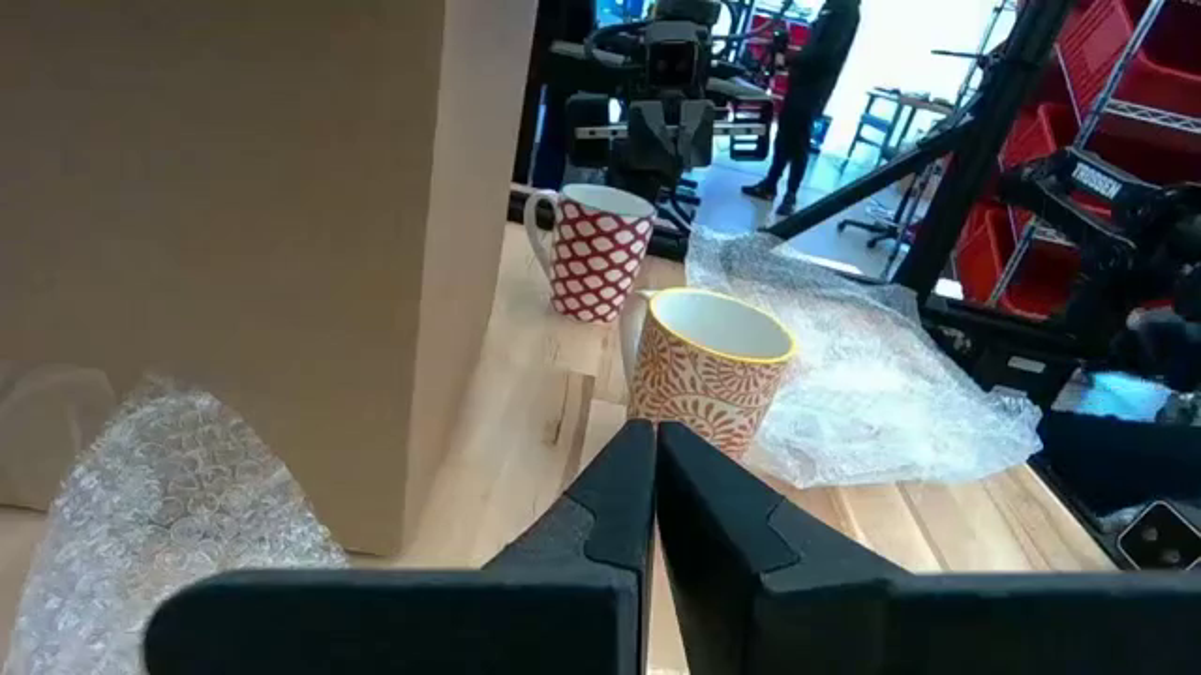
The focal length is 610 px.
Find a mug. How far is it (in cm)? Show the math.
Pixel: (590, 263)
Edges: (564, 314), (596, 187)
Size in pixels = sqrt((596 - 564)**2 + (314 - 187)**2) = 131 px
Actual size ~ 11.3 cm
Distance from the camera = focal length * actual size / size in pixels = 610 * 11.3 / 131 = 52.6 cm
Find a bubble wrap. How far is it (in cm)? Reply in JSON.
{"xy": [181, 507], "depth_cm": 20.6}
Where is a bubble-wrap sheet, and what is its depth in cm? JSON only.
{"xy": [882, 415], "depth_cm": 46.1}
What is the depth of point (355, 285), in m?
0.206
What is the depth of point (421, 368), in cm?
23.2
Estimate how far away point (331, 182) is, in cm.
18.9
